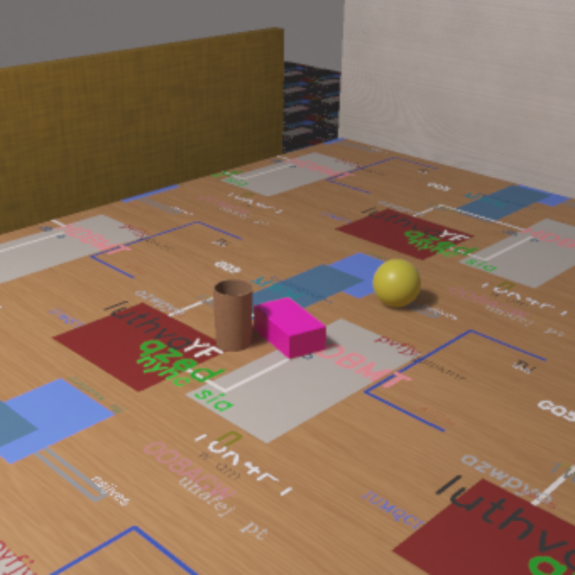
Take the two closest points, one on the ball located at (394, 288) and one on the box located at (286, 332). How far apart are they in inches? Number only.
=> 3.1
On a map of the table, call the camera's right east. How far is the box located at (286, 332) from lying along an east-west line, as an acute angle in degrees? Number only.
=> 60
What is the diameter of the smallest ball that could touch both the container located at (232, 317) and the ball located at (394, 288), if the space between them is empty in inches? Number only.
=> 4.9
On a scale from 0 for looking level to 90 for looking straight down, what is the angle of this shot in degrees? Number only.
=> 25
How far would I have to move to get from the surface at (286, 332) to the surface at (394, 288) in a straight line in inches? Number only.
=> 4.8
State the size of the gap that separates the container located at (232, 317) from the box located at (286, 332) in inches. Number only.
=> 0.4
